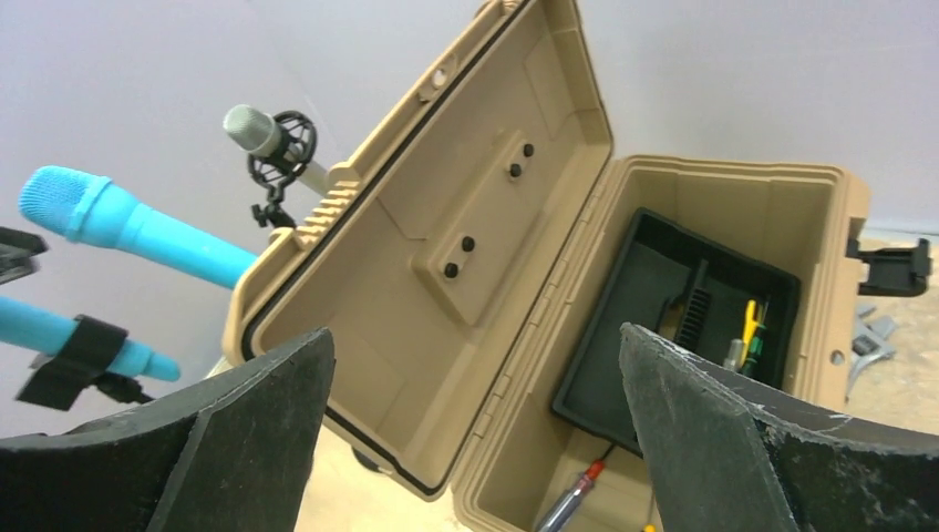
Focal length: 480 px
Input: Which way should the blue microphone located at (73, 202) slide to reach the farther side edge of the photo, left or right?
Output: right
Input: If you faced the camera, which of your ears, right or left, would be nearer to the blue microphone?
Output: right
